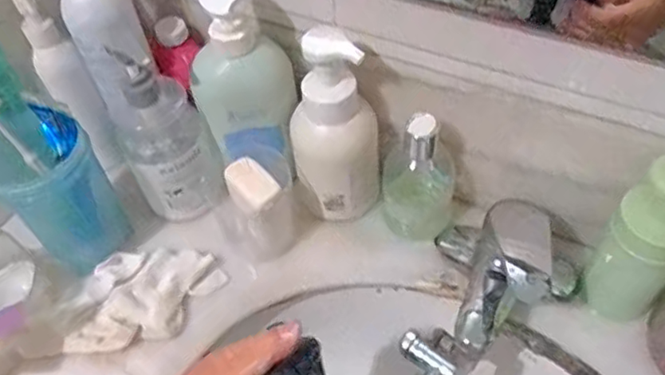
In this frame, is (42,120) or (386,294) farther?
(386,294)

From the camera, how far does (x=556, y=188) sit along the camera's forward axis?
52.8 centimetres

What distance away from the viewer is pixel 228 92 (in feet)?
1.76

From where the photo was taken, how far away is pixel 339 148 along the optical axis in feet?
1.73

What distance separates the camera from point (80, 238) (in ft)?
1.92

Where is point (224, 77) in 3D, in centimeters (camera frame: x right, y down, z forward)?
(-9.5, -9.6, 52.8)

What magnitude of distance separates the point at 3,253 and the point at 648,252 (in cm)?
55.9

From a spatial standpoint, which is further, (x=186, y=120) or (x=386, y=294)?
(x=386, y=294)

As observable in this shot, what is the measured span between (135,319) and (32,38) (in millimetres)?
268

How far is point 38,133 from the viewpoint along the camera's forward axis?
518 mm

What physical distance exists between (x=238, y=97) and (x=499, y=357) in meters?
0.36

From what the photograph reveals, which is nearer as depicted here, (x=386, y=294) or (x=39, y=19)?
(x=39, y=19)

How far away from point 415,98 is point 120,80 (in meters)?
0.26

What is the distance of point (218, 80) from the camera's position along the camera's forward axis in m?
0.53

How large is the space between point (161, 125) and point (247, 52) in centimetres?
10.0

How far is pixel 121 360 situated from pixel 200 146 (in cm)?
20.0

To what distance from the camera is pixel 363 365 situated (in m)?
0.63

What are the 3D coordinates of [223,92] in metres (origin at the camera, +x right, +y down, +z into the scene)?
(-0.097, -0.085, 0.536)

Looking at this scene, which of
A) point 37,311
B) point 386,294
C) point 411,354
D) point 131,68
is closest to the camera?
point 411,354

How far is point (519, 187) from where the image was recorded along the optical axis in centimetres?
54.2

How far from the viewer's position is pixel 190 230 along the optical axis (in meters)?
0.59

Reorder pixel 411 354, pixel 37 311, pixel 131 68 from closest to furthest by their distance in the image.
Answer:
pixel 411 354, pixel 131 68, pixel 37 311

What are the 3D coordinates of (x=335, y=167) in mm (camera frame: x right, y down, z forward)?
(2, -18, 537)
